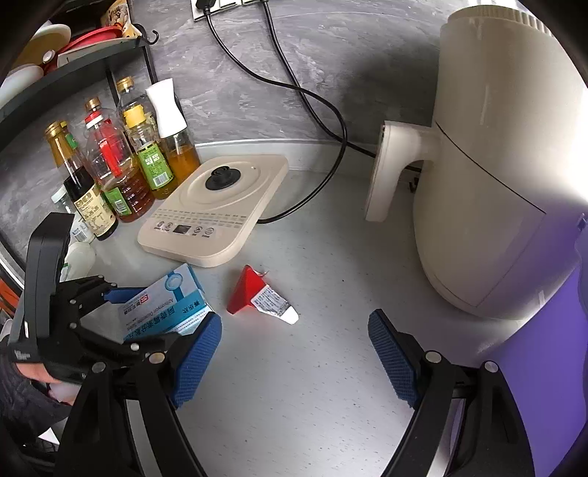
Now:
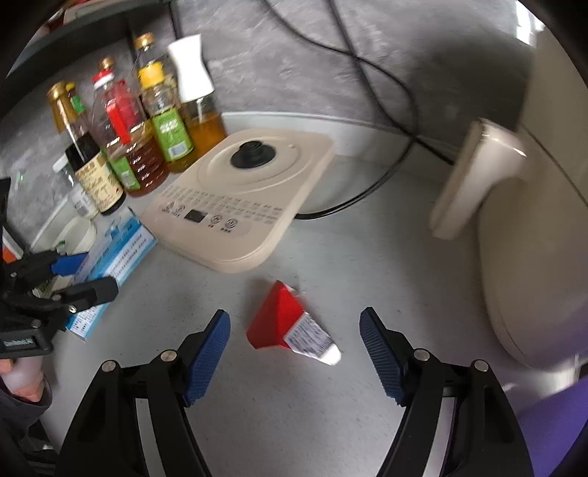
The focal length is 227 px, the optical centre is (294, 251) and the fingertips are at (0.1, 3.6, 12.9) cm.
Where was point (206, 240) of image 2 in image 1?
[191, 245]
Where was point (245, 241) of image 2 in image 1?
[220, 242]
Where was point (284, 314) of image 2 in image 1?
[251, 286]
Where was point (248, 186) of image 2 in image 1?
[220, 203]
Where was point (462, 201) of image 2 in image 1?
[381, 188]
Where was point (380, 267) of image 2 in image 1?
[326, 251]
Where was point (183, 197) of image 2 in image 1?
[170, 216]
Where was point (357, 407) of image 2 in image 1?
[317, 356]
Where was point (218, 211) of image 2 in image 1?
[199, 223]
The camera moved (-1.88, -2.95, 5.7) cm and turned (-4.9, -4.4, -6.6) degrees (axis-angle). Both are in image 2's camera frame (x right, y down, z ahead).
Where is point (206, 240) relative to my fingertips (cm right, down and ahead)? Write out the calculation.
Match in image 1: (191, 245)
Lens distortion: small
Without the rotation = (191, 245) rotated by (4.9, 4.4, 6.6) degrees = (213, 215)
Shift in y = 215 - 240 = -25 px
Pixels from centre = 215 - 251 = -36 px
Depth = (focal length · move down - pixels from centre · move ahead) / shift = (227 · (-2.95) - (-36) · 5.7) / (-25) = (-669.65 - (-205.2)) / (-25) = -464.45 / (-25) = 18.6 cm
Right of the camera ≈ -7.6 cm
Down from the camera ≈ -0.9 cm
Offset = (right, down, depth) - fingertips = (-7.6, -0.9, 18.6) - (0.1, 3.6, 12.9) = (-7.7, -4.5, 5.7) cm
Between the fingers? no
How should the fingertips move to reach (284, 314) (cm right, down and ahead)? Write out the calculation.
Match in image 1: (251, 286)
Lens distortion: small
Without the rotation = (251, 286) rotated by (4.9, 4.4, 6.6) degrees = (267, 262)
Shift in y = 262 - 314 = -52 px
Pixels from centre = 262 - 251 = 11 px
Depth = (focal length · move down - pixels from centre · move ahead) / shift = (227 · (-2.95) - 11 · 5.7) / (-52) = (-669.65 - 62.7) / (-52) = -732.35 / (-52) = 14.1 cm
Right of the camera ≈ -0.6 cm
Down from the camera ≈ 4.1 cm
Offset = (right, down, depth) - fingertips = (-0.6, 4.1, 14.1) - (0.1, 3.6, 12.9) = (-0.7, 0.5, 1.2) cm
Between the fingers? maybe
